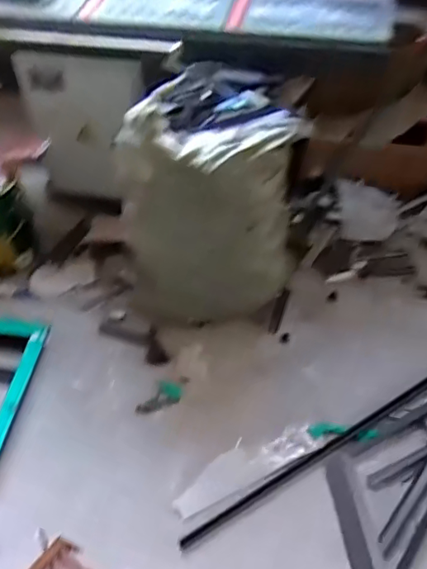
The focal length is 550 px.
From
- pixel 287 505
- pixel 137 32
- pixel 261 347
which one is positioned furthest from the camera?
pixel 261 347

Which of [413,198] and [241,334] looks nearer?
[241,334]

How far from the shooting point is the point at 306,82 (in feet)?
5.788

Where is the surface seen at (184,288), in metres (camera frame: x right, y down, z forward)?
(-0.077, 0.013, 1.454)

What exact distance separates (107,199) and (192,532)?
4.300 ft

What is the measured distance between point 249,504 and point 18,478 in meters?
0.640

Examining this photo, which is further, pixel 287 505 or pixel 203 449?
pixel 203 449

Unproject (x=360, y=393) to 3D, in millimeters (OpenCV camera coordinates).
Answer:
(470, 351, 1740)

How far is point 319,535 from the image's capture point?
1.383 m

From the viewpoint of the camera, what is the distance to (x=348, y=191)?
194.5cm

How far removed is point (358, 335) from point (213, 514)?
0.780 metres

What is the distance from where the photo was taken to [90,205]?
2.261 metres

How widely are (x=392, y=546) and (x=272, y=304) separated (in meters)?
0.794

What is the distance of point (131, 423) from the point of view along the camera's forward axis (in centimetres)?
156.1

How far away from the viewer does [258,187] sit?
1.449 metres

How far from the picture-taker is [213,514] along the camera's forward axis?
1.381m

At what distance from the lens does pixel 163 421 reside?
5.155 ft

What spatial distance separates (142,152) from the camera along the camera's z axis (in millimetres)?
1387

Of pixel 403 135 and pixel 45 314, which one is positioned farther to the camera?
pixel 403 135

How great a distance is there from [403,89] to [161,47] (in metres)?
0.980

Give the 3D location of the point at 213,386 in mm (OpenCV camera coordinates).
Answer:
(0, 314, 1658)

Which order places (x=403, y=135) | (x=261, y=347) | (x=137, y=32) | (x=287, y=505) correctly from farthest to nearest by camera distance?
(x=403, y=135), (x=261, y=347), (x=137, y=32), (x=287, y=505)

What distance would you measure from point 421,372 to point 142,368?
876 mm
